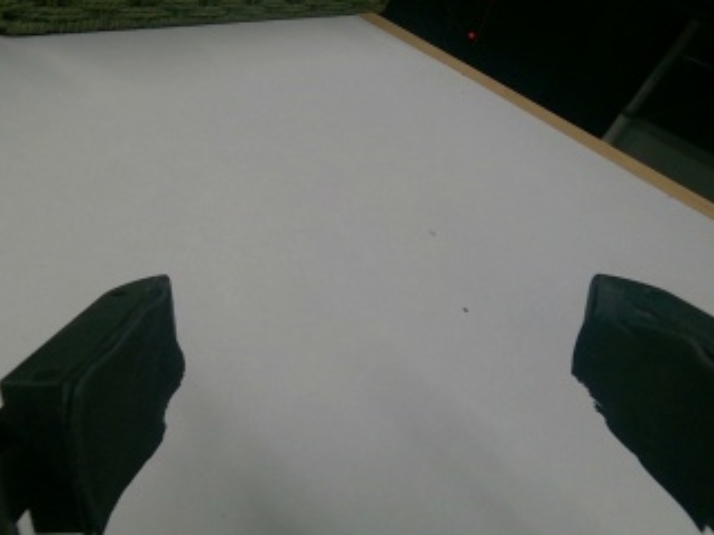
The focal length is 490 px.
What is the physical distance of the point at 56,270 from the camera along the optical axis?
0.552 ft

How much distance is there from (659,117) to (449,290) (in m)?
1.581

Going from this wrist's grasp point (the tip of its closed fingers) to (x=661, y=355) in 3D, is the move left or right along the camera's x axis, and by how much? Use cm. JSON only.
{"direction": "right", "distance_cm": 4.2}

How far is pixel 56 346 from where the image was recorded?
0.066 metres

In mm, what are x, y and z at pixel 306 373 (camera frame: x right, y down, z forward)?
(-18, 37, 171)

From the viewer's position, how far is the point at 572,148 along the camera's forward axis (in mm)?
397

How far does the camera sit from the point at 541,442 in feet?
0.590

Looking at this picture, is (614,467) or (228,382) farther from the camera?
(614,467)

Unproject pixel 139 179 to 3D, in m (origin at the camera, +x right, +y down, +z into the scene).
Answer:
(-0.099, -0.040, 0.216)

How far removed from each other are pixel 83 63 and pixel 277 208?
0.518 ft

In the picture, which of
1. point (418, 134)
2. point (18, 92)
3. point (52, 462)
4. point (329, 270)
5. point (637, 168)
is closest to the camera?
point (52, 462)

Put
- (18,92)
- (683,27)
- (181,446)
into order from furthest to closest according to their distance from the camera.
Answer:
(683,27) → (18,92) → (181,446)

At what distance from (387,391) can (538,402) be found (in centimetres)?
6.4

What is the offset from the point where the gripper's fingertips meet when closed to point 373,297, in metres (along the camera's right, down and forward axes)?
(0.004, 0.006, 0.094)

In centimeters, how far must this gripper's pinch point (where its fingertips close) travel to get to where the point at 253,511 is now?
7.3

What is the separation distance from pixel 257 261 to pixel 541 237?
169 mm

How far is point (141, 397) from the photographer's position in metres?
0.075

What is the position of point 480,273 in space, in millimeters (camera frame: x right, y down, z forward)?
(61, 3, 242)

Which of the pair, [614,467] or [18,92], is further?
[18,92]

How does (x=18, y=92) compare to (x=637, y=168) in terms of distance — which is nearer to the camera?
(x=18, y=92)

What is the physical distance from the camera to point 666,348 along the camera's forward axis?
0.074 m

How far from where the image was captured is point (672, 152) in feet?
4.899

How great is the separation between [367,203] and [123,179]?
4.66 inches

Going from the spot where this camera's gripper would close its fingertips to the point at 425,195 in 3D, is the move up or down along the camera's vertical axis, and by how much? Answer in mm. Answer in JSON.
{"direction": "up", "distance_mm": 48}

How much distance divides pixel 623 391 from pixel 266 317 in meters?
0.127

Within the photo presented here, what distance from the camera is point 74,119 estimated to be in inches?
9.21

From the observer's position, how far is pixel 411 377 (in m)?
0.183
